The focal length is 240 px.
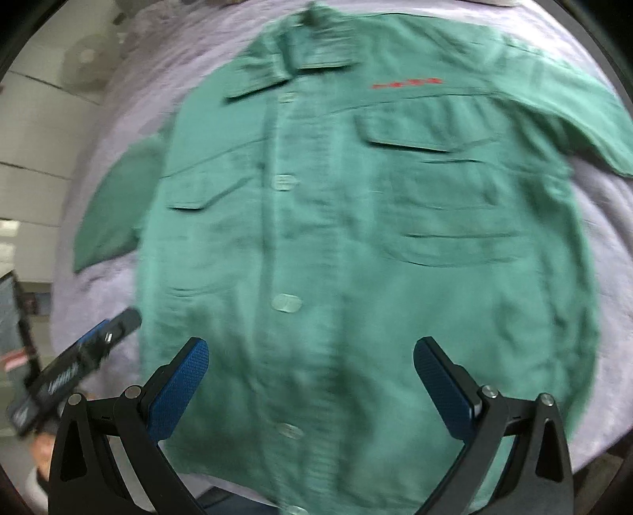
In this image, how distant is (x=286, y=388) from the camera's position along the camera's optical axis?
173mm

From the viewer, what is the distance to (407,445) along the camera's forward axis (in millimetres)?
137

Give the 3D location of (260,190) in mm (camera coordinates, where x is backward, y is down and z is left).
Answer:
(-234, -79, 52)

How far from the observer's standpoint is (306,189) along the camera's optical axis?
213 millimetres

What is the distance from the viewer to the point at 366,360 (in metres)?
0.156

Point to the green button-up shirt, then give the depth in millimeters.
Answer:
[356,238], 192 millimeters

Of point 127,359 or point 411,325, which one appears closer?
point 411,325

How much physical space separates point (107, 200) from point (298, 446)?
0.542 metres

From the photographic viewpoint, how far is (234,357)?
0.201 m

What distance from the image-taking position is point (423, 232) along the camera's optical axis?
172 mm

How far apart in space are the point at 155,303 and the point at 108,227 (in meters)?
0.246

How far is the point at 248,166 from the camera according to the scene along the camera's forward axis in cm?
24.5

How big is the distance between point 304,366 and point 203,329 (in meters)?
0.122

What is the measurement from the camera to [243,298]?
8.36 inches

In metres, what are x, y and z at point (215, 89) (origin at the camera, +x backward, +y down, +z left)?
(-0.284, -0.281, 0.151)

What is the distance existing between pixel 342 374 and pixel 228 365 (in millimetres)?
110

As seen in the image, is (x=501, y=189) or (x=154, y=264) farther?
(x=154, y=264)

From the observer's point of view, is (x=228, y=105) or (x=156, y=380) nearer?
(x=156, y=380)
